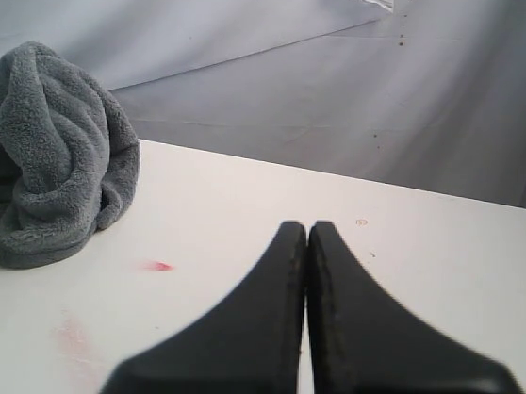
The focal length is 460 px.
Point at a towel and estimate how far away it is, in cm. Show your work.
Location: (70, 149)
Endpoints: (69, 62), (69, 255)
Apparent span = 255 - 62 = 193 px
Actual span: about 19.8 cm
Depth = focal length * actual span / apparent span = 460 * 19.8 / 193 = 47.2 cm
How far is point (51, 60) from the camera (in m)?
0.48
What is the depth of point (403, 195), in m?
0.68
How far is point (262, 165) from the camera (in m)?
0.70
